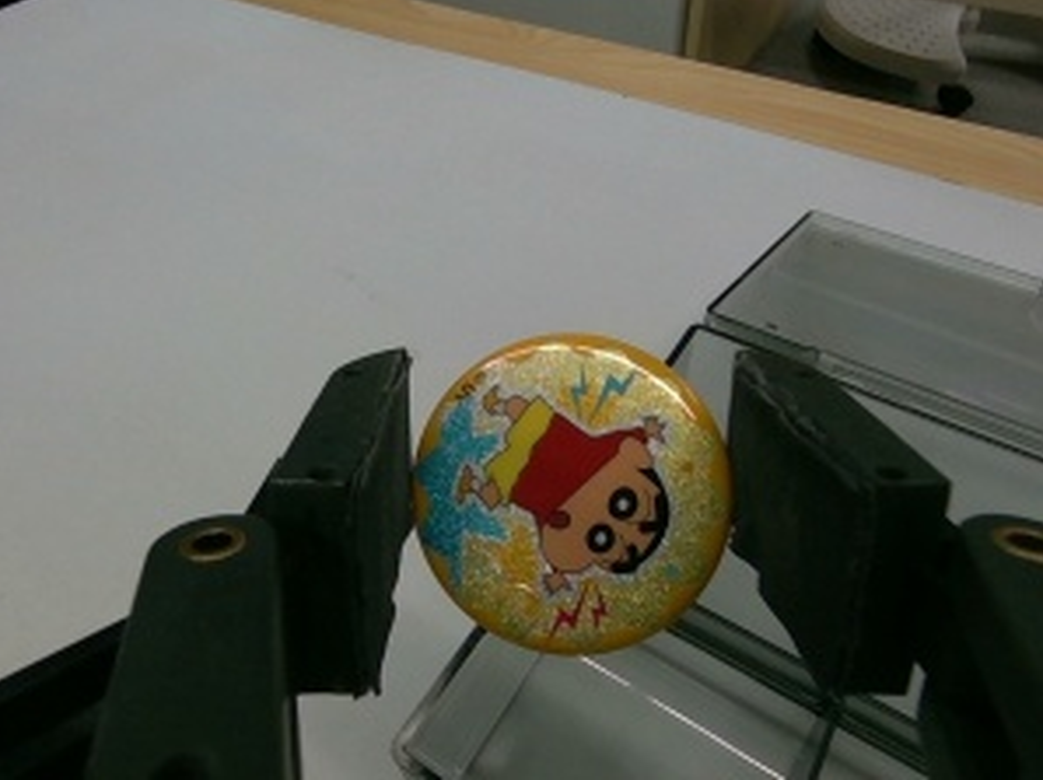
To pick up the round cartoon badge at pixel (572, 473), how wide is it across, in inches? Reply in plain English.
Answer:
In reality, the round cartoon badge at pixel (572, 473) is 1.4 inches wide.
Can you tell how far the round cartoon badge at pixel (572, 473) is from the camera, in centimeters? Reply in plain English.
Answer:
From the lens, the round cartoon badge at pixel (572, 473) is about 8.6 centimeters away.
